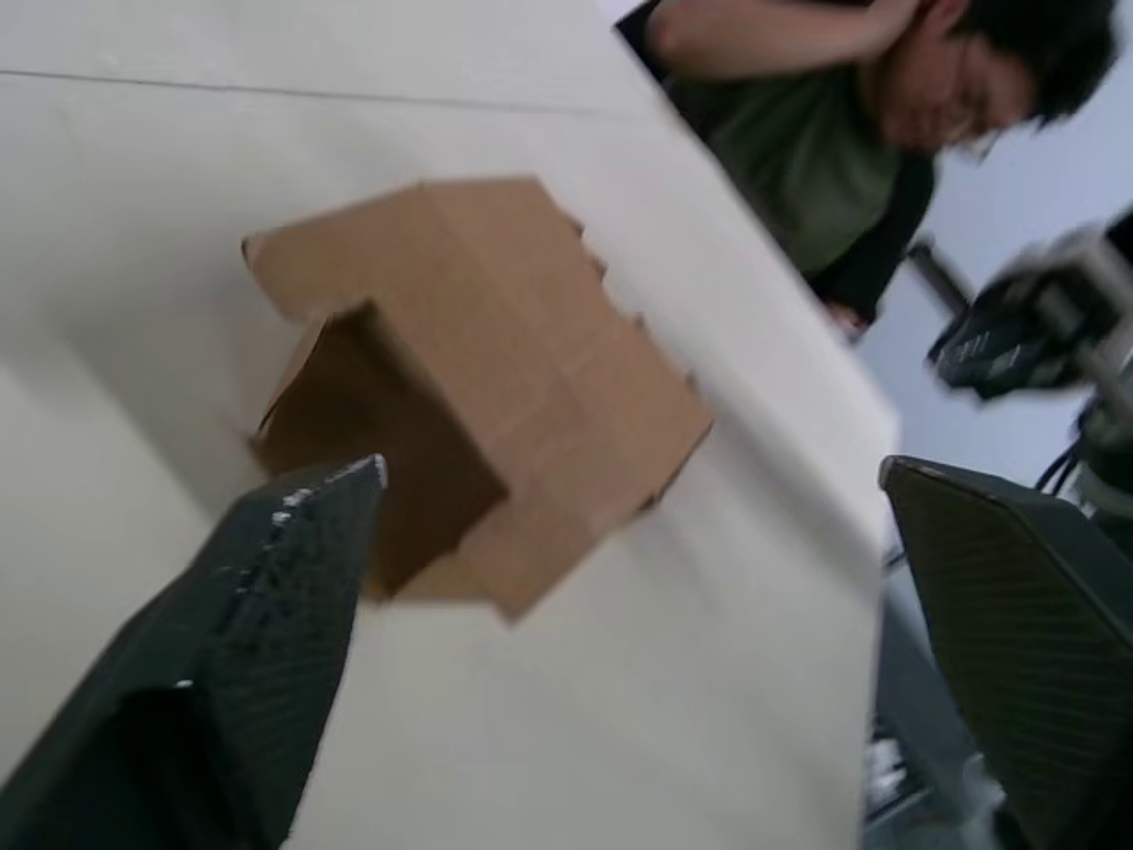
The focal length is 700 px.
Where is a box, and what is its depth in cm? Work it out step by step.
Position in the image: (466, 353)
Opposite edges: (314, 220), (592, 546)
Size in pixels = sqrt((592 - 314)**2 + (546 - 220)**2) = 428 px
Physical size ~ 10.1 cm
Depth = focal length * physical size / size in pixels = 700 * 10.1 / 428 = 16.5 cm
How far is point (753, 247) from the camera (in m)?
0.753
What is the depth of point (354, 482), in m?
0.089
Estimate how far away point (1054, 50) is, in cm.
84.1
